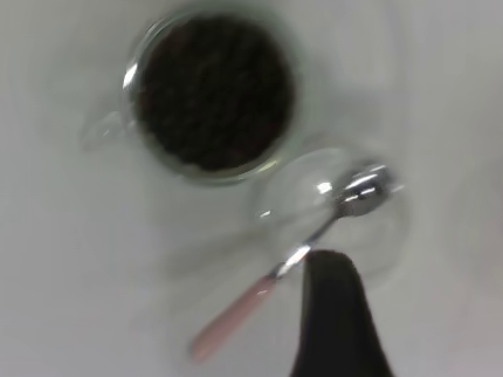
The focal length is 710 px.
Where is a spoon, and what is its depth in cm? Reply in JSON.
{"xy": [369, 185], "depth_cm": 42.2}
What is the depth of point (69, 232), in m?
0.435
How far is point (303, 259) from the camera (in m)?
0.429
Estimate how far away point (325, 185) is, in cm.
42.3
